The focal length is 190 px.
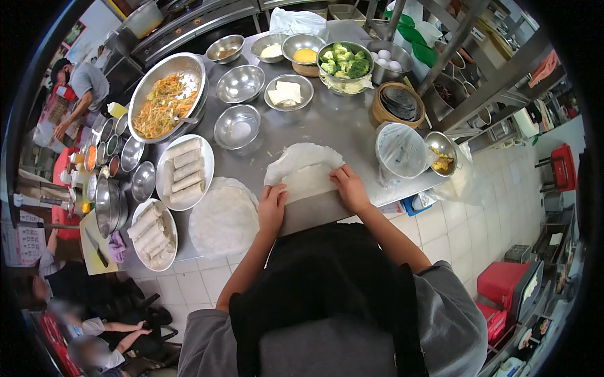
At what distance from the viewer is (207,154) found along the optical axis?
1.813 feet

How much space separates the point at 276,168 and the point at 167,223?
0.42 m

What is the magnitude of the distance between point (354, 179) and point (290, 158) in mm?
200

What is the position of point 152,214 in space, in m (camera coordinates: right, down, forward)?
(-0.438, 0.056, 0.471)

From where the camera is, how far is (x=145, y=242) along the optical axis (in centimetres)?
49.2

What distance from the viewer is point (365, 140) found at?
61.1cm

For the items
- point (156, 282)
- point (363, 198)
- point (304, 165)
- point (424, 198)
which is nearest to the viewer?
point (363, 198)

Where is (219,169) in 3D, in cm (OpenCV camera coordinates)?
(-25.6, -9.0, 60.7)

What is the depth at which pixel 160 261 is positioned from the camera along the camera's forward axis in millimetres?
510

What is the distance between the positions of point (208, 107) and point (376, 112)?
1.974ft

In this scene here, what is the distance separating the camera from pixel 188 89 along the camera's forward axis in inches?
21.46

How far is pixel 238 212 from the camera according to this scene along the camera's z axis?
0.55m

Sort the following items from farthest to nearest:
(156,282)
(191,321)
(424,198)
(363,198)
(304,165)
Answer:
(156,282) → (424,198) → (304,165) → (363,198) → (191,321)

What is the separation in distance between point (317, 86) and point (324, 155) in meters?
0.29

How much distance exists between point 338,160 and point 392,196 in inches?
7.82

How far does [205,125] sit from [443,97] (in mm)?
903

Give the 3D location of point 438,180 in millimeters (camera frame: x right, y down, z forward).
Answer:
(494, -54, 540)

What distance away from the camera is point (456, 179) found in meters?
0.60

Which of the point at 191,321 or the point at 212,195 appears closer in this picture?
the point at 191,321

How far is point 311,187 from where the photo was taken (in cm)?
53.2

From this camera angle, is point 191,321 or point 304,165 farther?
point 304,165

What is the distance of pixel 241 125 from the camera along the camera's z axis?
0.57 metres
